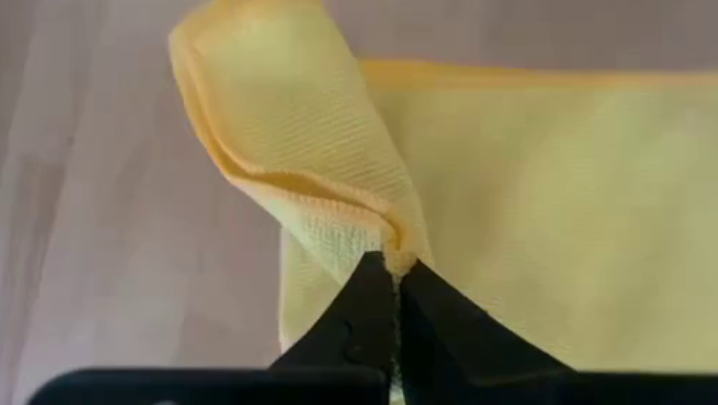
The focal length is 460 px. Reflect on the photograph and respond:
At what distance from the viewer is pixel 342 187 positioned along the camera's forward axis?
129 mm

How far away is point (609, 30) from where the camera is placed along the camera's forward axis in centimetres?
16.8

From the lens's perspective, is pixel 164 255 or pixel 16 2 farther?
pixel 16 2

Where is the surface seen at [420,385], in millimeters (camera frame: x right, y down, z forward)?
(10, 29, 74)

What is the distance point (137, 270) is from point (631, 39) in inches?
9.06

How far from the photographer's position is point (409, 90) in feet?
0.616

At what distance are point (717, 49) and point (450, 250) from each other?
0.364ft

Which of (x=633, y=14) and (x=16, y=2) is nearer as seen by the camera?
(x=633, y=14)

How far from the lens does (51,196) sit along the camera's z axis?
0.793 feet

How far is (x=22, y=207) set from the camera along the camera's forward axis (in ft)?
0.813

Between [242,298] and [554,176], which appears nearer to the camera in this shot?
[554,176]

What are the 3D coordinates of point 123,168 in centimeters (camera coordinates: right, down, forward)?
(-11.8, -1.7, 22.8)

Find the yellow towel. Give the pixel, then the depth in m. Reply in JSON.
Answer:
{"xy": [358, 233], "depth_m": 0.124}

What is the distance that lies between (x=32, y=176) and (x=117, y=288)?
83 mm

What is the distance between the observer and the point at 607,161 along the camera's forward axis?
0.167m

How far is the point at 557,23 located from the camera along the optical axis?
173 millimetres

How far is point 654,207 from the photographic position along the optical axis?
0.534ft

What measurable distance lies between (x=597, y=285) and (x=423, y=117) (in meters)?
0.088
